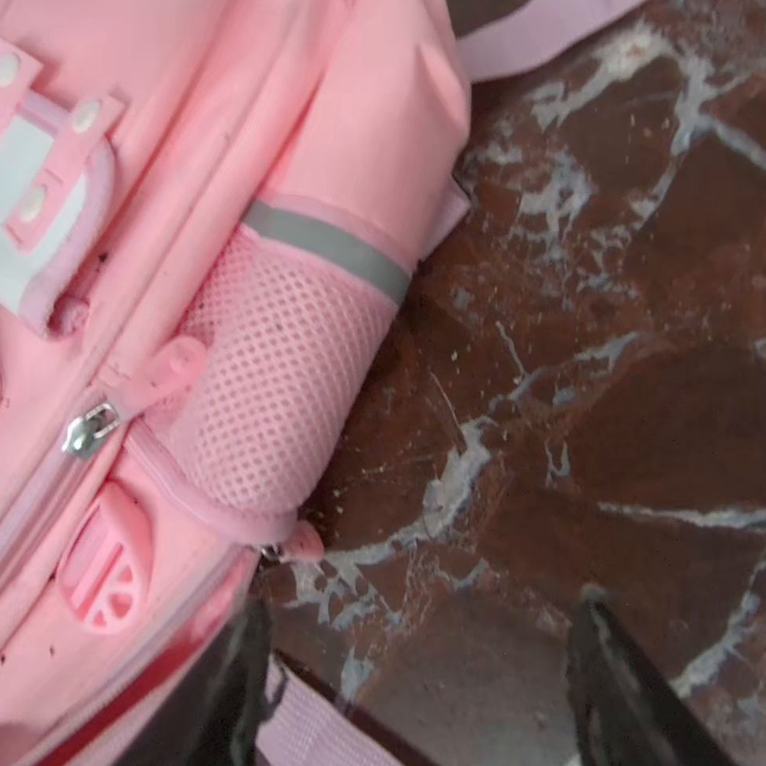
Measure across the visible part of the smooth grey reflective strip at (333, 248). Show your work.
Physical size: about 5.1 cm
Edges: (251, 207), (407, 285)
Apparent size = sqrt((407 - 251)^2 + (285 - 207)^2) = 174 px
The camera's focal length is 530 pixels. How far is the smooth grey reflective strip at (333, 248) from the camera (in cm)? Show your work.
Distance from the camera = focal length * physical size / apparent size = 530 * 5.1 / 174 = 15.5 cm
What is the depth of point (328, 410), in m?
0.15
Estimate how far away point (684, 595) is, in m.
0.15
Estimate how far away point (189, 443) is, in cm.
14.9
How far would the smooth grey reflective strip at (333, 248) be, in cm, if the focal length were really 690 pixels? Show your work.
Distance from the camera = focal length * physical size / apparent size = 690 * 5.1 / 174 = 20.2 cm
